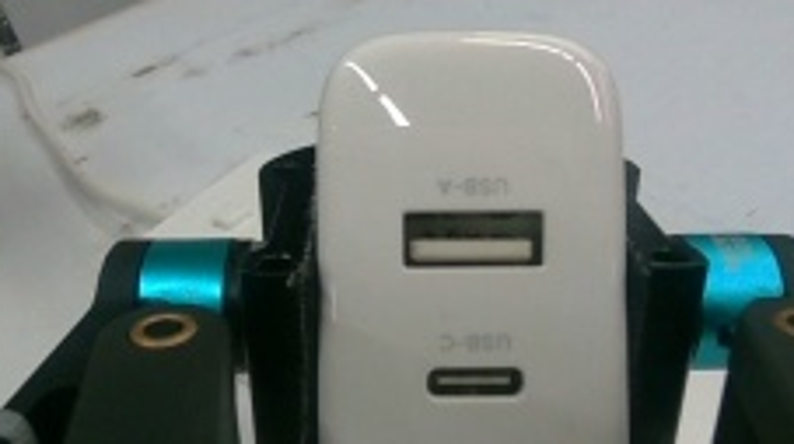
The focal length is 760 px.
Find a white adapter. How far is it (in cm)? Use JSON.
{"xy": [470, 215], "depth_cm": 9.0}
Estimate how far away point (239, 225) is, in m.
0.29
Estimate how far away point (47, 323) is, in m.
0.31
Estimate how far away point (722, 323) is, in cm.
9.2
